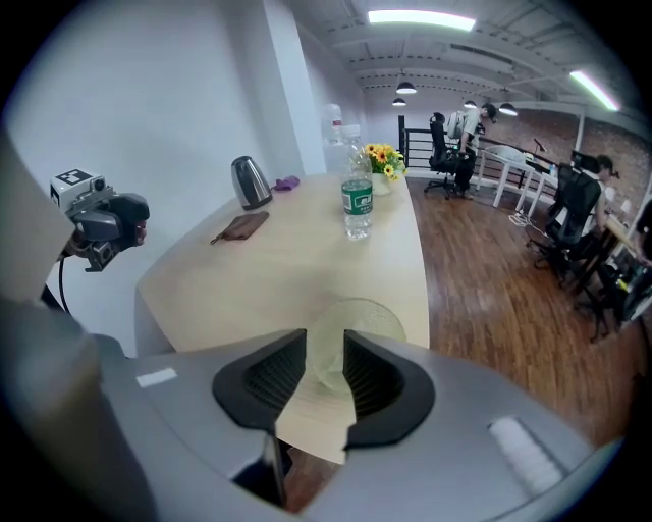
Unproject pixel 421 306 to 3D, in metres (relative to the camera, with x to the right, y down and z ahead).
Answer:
(0.144, 0.076, 0.207)

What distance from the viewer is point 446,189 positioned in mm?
2121

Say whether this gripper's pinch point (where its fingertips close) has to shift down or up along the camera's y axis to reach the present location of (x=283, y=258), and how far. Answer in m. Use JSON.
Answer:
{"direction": "up", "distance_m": 0.049}

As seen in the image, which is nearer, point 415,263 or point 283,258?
point 415,263

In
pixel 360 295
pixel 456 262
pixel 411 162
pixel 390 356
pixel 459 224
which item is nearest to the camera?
pixel 390 356

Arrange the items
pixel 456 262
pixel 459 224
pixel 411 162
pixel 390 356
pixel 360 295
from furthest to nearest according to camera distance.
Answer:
pixel 411 162
pixel 459 224
pixel 456 262
pixel 360 295
pixel 390 356

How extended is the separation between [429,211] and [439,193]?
0.840m

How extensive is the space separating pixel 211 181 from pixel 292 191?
535 millimetres

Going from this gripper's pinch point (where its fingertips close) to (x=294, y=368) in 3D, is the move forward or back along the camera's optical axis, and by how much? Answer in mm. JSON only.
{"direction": "back", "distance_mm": 21}

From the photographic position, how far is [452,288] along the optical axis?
96.2 cm

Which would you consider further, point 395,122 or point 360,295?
point 395,122

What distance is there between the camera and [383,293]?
0.789 ft

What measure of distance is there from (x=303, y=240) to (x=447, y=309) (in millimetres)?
1077

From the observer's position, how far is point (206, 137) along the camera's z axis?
0.620 m

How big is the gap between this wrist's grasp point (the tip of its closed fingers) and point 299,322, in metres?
0.138

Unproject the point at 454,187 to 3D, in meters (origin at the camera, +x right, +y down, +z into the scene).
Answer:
(2.185, -1.191, 2.047)

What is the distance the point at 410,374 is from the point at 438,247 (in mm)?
1633

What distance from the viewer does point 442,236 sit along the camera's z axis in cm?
140.3

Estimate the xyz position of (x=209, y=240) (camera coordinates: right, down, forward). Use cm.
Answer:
(-45.4, -6.4, 50.6)

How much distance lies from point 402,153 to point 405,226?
4.326 m

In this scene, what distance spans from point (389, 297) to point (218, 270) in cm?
41.1

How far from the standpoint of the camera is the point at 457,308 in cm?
84.3

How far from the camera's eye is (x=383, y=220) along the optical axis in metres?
0.394

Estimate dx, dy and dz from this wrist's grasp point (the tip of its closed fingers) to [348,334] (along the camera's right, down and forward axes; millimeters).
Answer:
(22, 1, -8)

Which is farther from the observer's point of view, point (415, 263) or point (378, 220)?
point (378, 220)

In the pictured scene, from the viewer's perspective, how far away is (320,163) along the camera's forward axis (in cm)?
149.1

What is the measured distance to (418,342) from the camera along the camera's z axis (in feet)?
0.564
